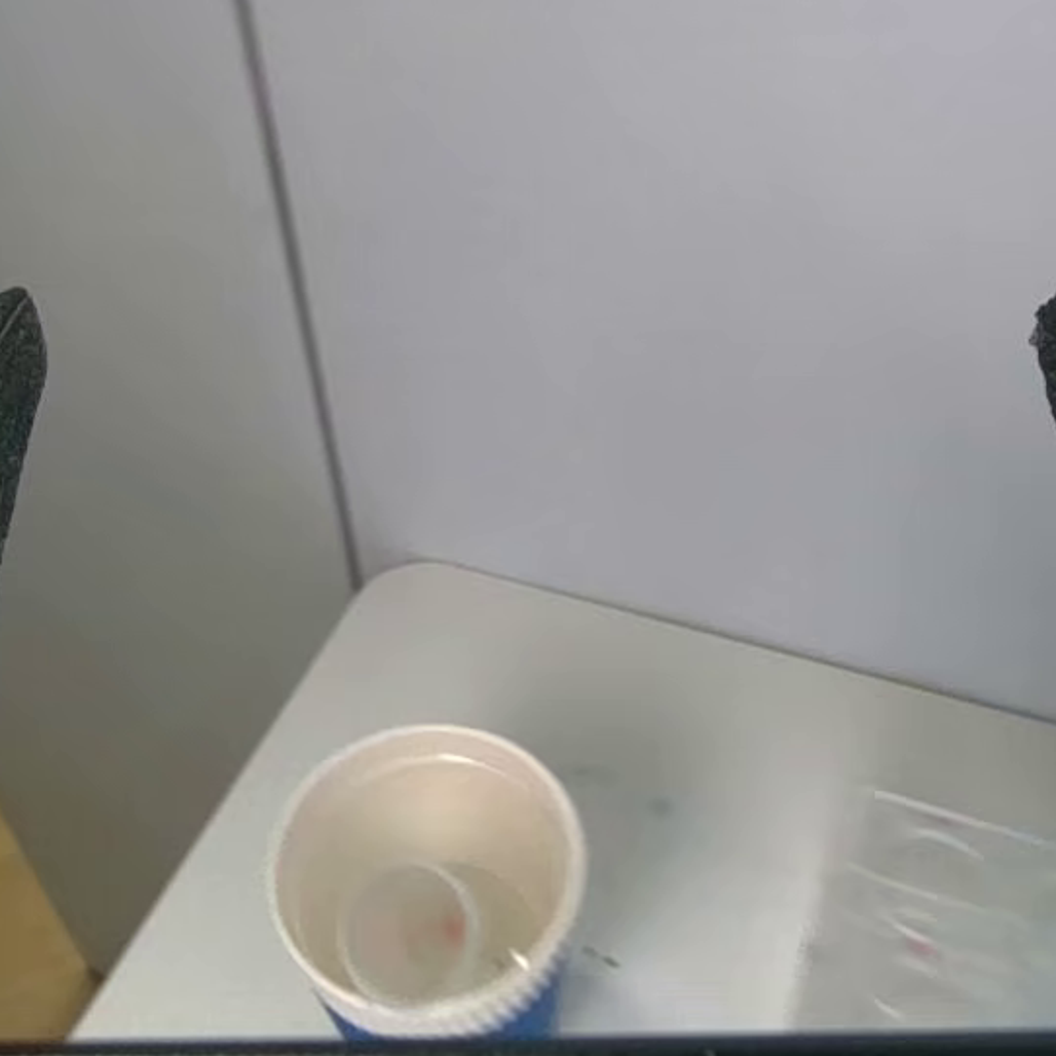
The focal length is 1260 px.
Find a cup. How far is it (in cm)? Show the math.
Location: (431, 860)
Edge pixels: (267, 884), (585, 880)
Apparent size = sqrt((585 - 267)^2 + (884 - 880)^2) = 318 px
Real size ≈ 8.5 cm
Depth = focal length * real size / apparent size = 1260 * 8.5 / 318 = 33.7 cm
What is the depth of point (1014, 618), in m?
0.433
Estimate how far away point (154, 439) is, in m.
0.612
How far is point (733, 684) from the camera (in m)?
0.493
